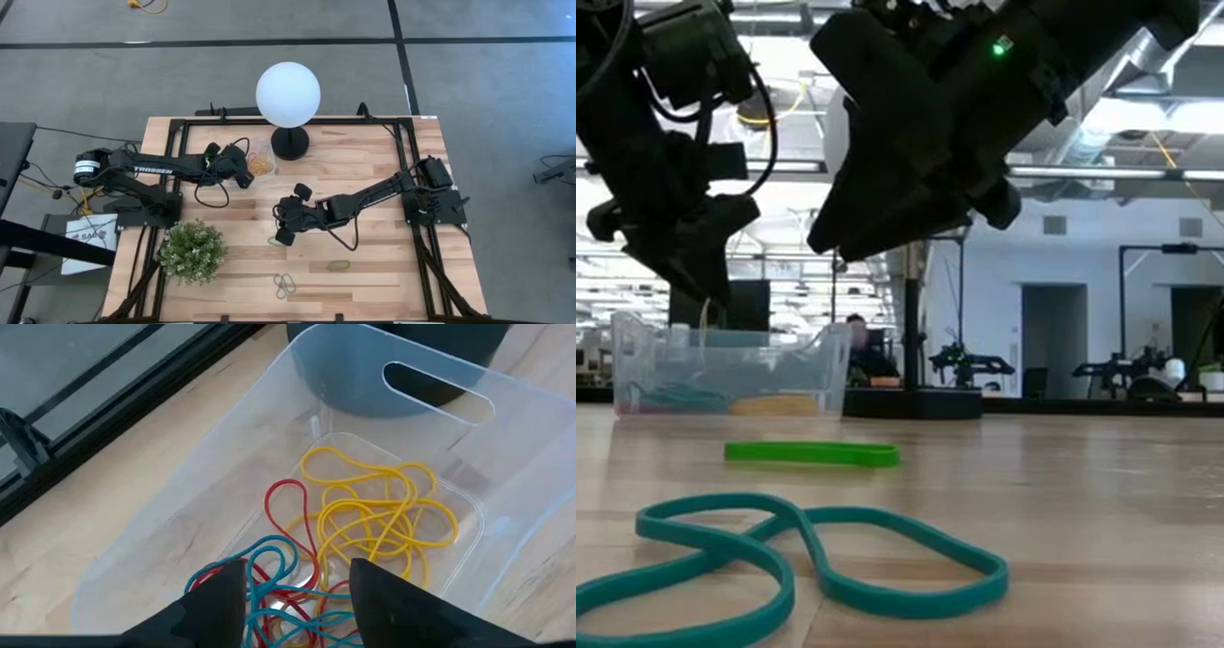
Operator: In the gripper's frame, what is the left/right and up/down move toward the bin at (518, 460)? Give it in cm. Answer in a sentence.
Robot: Move 14.4 centimetres to the right and 1.7 centimetres up to align with the bin at (518, 460).
Operator: How deep is the bin at (518, 460) relative to the fingertips, in the gripper's pointing direction? Give it in cm. Tell me briefly.
Robot: The bin at (518, 460): 11.1 centimetres.
